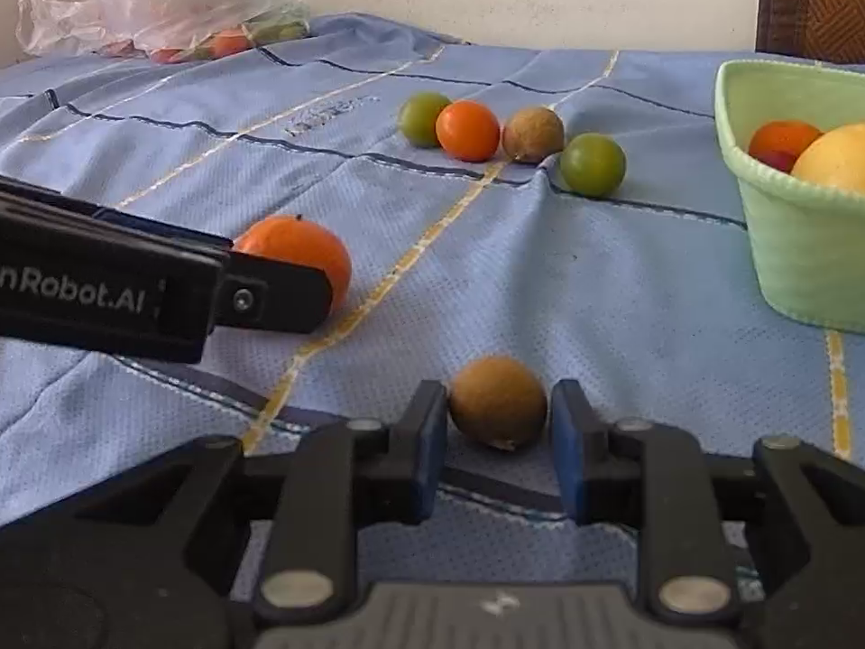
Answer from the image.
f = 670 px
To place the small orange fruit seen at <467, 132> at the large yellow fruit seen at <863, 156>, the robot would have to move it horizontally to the right in the image.
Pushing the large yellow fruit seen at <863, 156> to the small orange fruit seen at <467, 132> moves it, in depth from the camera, farther
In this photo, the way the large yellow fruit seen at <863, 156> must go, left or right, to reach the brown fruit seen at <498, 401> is left.
